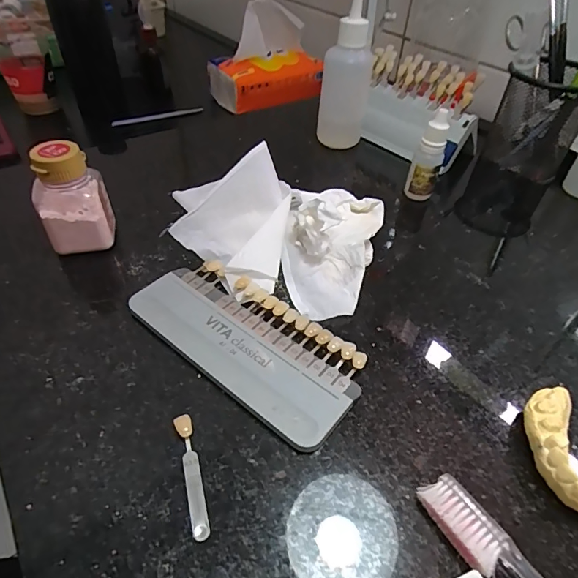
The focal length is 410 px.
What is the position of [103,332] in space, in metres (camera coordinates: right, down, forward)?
(-0.114, 0.027, 0.252)

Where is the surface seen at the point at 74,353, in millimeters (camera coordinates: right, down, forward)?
(-125, 38, 239)

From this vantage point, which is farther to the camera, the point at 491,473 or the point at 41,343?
the point at 41,343

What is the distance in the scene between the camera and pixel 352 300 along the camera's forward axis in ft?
0.89

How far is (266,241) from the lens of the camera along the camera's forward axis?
287mm

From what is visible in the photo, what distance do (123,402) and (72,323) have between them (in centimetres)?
7.1

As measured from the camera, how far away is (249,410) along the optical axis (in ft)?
0.70

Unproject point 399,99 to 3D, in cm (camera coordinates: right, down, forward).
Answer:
(11.6, -19.9, 42.9)

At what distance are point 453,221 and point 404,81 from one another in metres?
0.21

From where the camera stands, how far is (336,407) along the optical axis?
0.696 ft

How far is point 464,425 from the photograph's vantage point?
21.6 centimetres

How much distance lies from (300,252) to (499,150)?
0.31 m

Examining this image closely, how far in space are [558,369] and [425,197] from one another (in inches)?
7.33

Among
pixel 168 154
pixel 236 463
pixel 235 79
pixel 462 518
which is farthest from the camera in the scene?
pixel 168 154

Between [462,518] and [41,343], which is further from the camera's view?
[41,343]

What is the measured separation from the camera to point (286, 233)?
0.30 m

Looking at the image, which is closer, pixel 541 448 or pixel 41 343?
pixel 541 448

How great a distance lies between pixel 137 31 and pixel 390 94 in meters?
0.54

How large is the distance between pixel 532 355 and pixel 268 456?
17.1 centimetres

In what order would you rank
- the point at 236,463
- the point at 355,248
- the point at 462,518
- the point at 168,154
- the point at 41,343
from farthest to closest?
the point at 168,154
the point at 355,248
the point at 41,343
the point at 236,463
the point at 462,518

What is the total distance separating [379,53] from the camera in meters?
0.44

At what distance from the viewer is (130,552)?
17.0cm

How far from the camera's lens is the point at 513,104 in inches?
16.77
